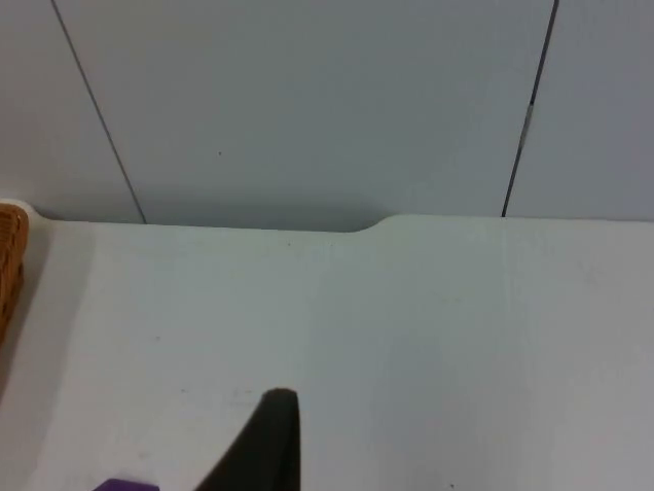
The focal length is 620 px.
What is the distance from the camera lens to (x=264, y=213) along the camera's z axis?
69.2 centimetres

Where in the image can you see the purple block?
(128, 485)

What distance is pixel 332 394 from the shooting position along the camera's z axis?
535 millimetres

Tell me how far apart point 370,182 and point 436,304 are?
0.140 meters

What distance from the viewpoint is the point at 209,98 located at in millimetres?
572

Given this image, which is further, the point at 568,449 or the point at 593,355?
the point at 593,355

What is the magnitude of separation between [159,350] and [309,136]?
9.53 inches

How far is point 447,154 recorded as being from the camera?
59.2cm

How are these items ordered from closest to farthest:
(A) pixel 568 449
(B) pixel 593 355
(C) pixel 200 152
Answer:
(A) pixel 568 449
(B) pixel 593 355
(C) pixel 200 152

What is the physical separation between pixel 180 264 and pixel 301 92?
0.713 feet

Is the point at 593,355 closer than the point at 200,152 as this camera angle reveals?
Yes

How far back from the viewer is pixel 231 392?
1.776 ft

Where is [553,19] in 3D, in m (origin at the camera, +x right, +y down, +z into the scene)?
(0.167, -0.166, 0.471)

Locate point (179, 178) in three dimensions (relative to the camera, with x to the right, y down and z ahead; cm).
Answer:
(-15.5, -7.0, 66.2)

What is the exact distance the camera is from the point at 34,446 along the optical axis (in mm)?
519

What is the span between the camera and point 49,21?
528 millimetres

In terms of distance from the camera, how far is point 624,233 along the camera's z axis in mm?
635

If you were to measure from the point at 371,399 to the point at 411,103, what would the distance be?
0.258 m
